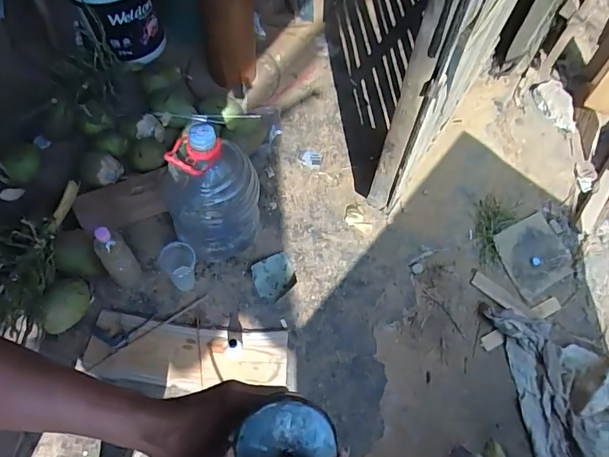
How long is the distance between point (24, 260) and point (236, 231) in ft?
1.753

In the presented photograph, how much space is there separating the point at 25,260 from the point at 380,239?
3.195 ft

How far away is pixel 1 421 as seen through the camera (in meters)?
0.413

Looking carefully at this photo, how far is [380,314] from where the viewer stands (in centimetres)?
133.8

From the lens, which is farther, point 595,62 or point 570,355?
point 595,62

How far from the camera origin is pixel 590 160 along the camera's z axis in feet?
5.553

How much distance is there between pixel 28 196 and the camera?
1392mm

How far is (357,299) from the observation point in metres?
1.350

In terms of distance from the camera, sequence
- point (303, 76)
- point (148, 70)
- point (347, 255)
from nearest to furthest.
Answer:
point (347, 255) < point (148, 70) < point (303, 76)

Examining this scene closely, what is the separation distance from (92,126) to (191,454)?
1260 millimetres

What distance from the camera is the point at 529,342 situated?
1.389 metres

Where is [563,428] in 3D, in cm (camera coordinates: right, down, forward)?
(72.6, 56.3, 131.3)

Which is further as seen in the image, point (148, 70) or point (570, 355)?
point (148, 70)

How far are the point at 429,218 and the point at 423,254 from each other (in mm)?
126

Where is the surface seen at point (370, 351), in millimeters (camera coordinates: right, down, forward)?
(183, 338, 1289)

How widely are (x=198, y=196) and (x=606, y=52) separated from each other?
156.5 centimetres

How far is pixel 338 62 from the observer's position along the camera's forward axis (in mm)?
1765

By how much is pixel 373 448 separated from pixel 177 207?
78.6 centimetres

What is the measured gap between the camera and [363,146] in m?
1.647

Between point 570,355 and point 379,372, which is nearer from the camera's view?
point 379,372

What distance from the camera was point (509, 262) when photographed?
1492 millimetres

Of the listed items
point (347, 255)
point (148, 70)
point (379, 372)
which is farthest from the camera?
point (148, 70)

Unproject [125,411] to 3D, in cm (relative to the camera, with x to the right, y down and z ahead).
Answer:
(-16.1, 16.4, 41.8)
